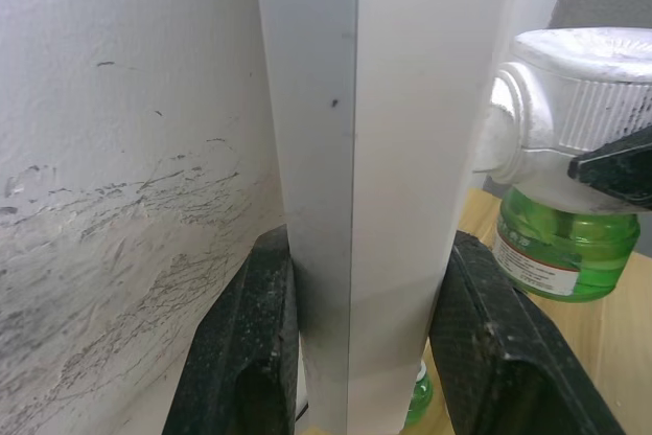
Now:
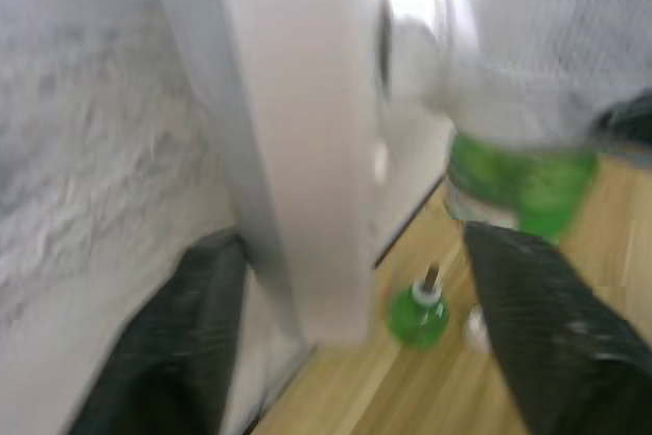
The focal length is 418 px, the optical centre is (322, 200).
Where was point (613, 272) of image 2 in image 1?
[589, 343]
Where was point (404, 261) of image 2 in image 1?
hidden
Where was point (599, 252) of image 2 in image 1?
[575, 322]
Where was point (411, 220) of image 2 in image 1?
hidden
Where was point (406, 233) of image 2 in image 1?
hidden
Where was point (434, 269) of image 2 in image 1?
hidden
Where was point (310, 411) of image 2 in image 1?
out of view
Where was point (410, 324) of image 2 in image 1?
hidden
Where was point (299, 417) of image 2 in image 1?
out of view
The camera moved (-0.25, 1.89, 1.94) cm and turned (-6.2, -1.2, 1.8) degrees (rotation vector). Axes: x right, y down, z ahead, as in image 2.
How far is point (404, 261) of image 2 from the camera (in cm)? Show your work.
Match in image 1: hidden, so can't triangulate
Estimated depth ≈ 37.2 cm
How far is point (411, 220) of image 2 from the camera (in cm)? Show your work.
Match in image 1: hidden, so can't triangulate
Estimated depth ≈ 41.6 cm
